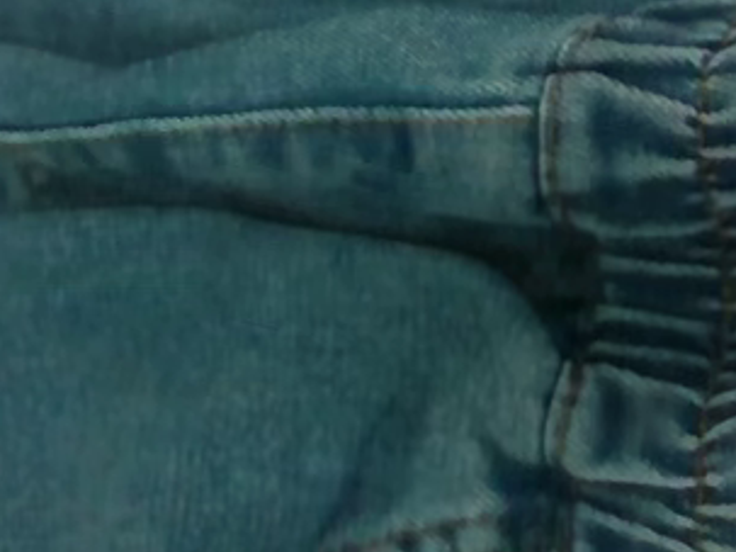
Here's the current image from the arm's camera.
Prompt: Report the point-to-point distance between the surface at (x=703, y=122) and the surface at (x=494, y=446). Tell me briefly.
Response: 5.8 centimeters or so.

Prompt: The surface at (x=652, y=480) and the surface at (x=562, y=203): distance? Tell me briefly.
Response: ~4.4 centimeters

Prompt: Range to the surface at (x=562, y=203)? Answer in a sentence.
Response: The camera is 22.4 centimeters from the surface at (x=562, y=203).

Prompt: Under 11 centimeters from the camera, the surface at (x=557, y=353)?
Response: No

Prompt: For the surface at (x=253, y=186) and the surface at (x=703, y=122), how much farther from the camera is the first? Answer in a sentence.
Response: That's about 5.1 centimeters.

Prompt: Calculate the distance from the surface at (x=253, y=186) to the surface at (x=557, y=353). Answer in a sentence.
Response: I get 6.7 centimeters.

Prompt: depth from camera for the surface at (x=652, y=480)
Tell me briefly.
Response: Approximately 20.9 centimeters.

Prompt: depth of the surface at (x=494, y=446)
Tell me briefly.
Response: Around 22.5 centimeters.

